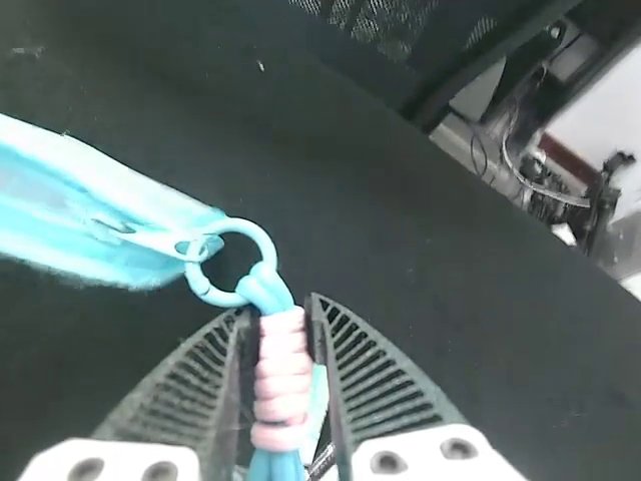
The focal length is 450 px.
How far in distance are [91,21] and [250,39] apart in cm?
12.5

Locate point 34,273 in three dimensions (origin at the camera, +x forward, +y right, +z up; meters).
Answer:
(0.266, -0.163, -0.022)

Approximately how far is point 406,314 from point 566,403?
137mm

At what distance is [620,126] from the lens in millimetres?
1254

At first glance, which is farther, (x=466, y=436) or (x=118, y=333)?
(x=118, y=333)

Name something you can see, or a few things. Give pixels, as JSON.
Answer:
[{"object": "pink-and-blue cord", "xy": [279, 371]}, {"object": "slider", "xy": [195, 247]}]

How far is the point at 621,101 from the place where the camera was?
120.6 centimetres

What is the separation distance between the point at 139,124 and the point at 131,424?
0.931 feet

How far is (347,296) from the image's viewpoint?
1.046 feet

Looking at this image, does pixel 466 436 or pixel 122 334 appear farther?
pixel 122 334

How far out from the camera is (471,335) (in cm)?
33.6

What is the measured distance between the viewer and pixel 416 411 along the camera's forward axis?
3.49 inches

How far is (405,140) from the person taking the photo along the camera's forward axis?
399 millimetres

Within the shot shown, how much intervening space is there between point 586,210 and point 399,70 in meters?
0.97

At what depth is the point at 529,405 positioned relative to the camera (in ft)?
1.07

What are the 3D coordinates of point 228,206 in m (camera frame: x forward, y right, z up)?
(0.319, -0.060, 0.020)

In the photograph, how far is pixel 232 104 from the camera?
35.9 cm

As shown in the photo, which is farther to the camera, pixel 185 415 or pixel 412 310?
pixel 412 310
